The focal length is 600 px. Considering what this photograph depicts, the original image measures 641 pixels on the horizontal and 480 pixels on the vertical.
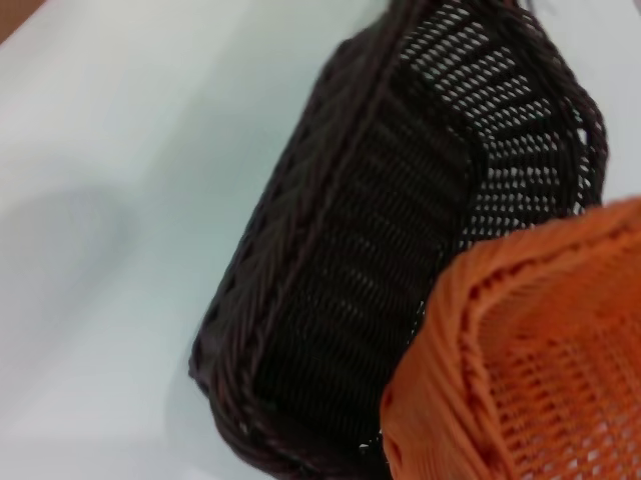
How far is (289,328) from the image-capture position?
35.5 cm

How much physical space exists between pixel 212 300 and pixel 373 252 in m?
0.117

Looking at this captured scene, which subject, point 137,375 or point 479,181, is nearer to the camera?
point 137,375

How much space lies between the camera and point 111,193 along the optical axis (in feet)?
0.996

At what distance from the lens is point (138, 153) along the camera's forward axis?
0.313 meters

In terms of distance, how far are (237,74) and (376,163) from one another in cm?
10.8

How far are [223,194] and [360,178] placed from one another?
9.7 cm

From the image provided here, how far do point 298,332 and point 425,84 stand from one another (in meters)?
0.191

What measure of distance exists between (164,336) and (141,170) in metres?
0.087

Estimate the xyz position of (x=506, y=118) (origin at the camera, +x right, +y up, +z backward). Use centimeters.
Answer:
(12.3, 8.5, -42.1)

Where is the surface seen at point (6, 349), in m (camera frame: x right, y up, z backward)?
(-0.143, -0.048, -0.273)

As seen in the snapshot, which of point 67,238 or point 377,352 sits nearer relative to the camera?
point 67,238

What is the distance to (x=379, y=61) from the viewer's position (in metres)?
0.290

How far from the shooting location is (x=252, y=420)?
0.244 meters

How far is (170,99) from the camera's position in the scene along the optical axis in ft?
1.068

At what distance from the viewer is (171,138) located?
1.062 ft

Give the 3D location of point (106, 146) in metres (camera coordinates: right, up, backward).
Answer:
(-0.110, 0.047, -0.304)

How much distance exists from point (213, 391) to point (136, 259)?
98 mm

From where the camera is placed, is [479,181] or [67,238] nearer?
[67,238]

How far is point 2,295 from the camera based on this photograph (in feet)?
0.895

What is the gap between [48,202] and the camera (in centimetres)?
28.6
